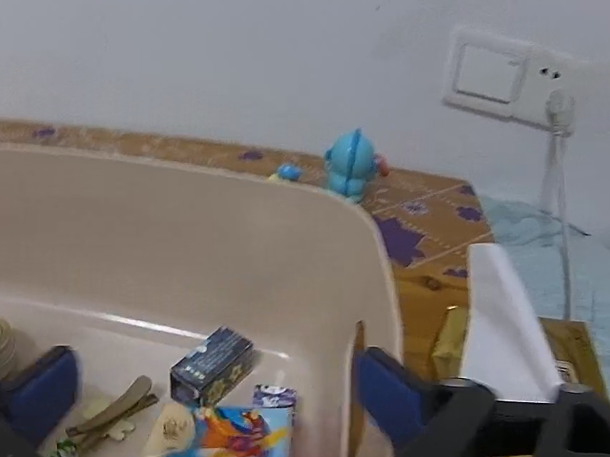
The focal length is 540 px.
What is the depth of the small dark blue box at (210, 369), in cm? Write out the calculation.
Physical span ≈ 3.2 cm
Endpoints: (193, 350), (230, 390)
Span in pixels = sqrt((230 - 193)^2 + (390 - 350)^2) = 54 px
Depth = focal length * physical span / span in pixels = 540 * 3.2 / 54 = 32.0 cm
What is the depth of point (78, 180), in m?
0.308
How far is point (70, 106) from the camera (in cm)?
62.2
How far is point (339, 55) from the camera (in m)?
0.544
